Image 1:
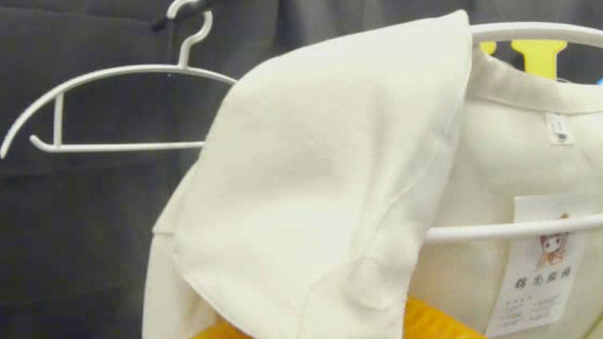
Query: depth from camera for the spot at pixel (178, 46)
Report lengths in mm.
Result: 433 millimeters
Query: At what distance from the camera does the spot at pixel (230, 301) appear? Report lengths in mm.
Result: 94 millimeters
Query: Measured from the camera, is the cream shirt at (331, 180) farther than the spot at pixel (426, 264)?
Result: no
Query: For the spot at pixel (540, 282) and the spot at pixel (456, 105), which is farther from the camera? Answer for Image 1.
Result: the spot at pixel (540, 282)
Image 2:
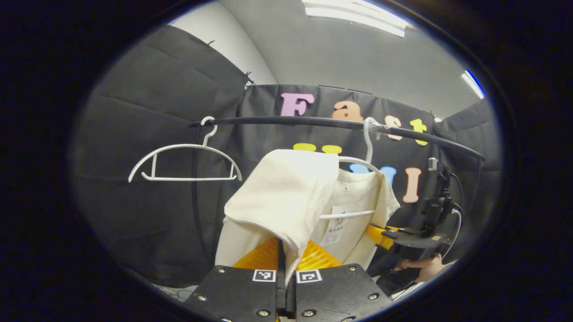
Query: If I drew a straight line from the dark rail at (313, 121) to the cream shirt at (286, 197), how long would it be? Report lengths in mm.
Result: 218 millimeters
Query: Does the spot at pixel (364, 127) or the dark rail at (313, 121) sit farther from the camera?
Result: the dark rail at (313, 121)
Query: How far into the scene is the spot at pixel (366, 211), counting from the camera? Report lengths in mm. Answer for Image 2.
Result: 256 millimeters
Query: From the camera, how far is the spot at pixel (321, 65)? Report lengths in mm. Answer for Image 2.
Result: 1999 millimeters
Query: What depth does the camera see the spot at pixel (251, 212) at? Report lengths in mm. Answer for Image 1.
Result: 97 millimeters
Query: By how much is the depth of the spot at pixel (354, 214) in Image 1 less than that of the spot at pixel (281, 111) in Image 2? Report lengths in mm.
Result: 1068 millimeters
